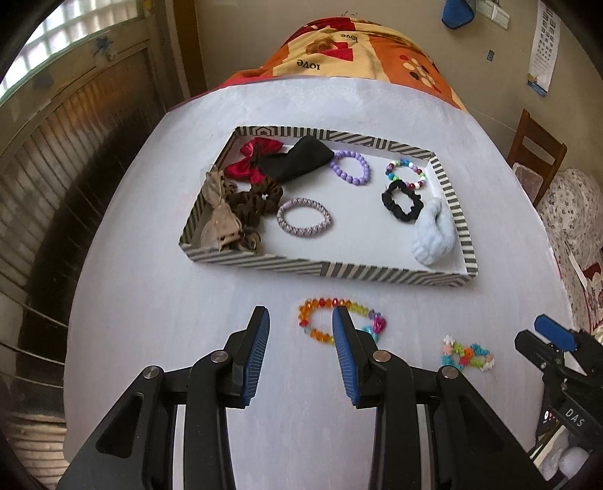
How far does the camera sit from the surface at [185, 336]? approximately 202 mm
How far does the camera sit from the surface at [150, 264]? approximately 237 mm
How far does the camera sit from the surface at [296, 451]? approximately 153 mm
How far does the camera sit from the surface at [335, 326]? approximately 111 mm
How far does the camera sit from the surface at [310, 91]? approximately 380 mm
